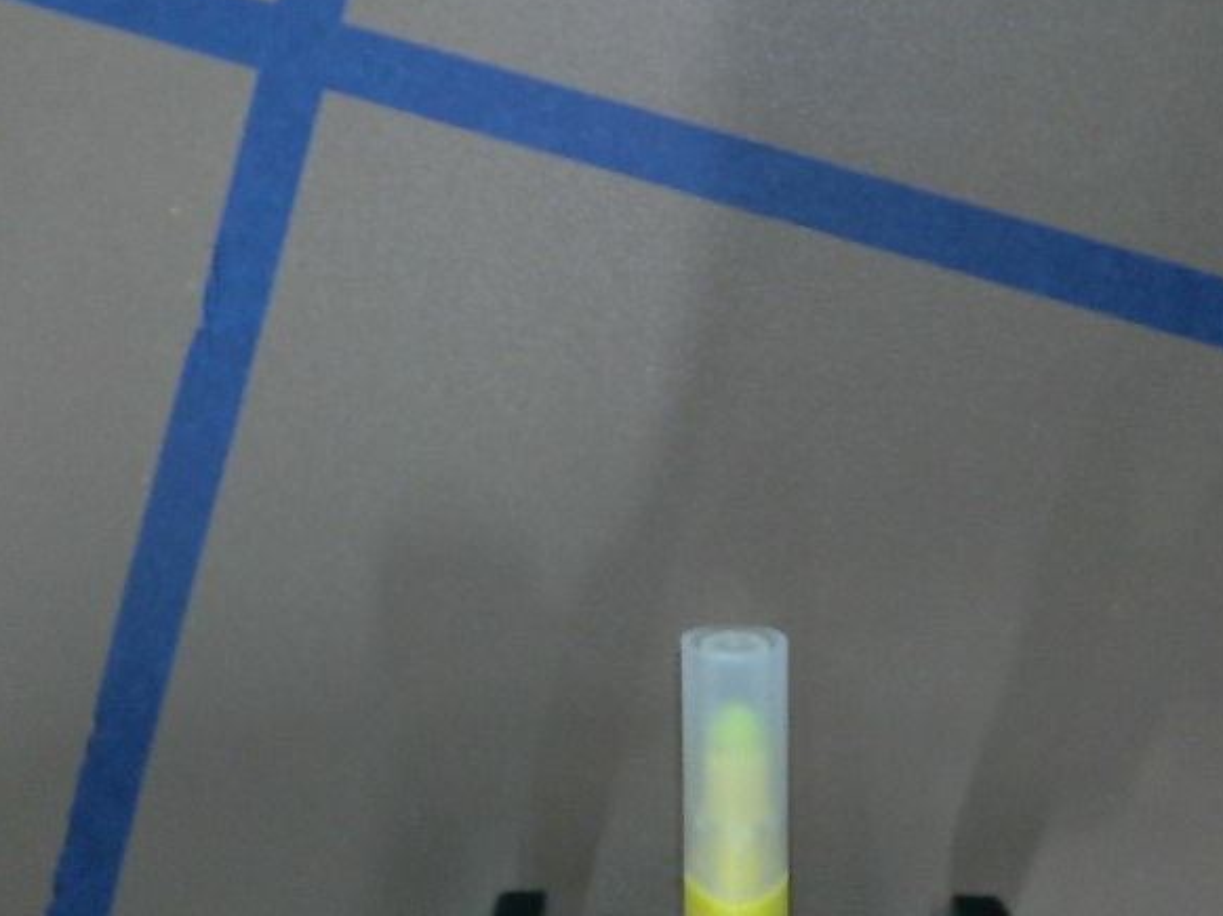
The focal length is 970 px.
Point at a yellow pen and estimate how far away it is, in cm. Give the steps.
Location: (735, 700)
Edge pixels: (685, 771), (786, 771)
Size in the image = 786 − 685 = 101 px
True size ≈ 1.5 cm
Distance from the camera = focal length × true size / size in the image = 970 × 1.5 / 101 = 14.4 cm
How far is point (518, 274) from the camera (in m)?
0.147
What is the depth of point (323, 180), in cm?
14.6
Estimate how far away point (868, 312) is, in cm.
14.6
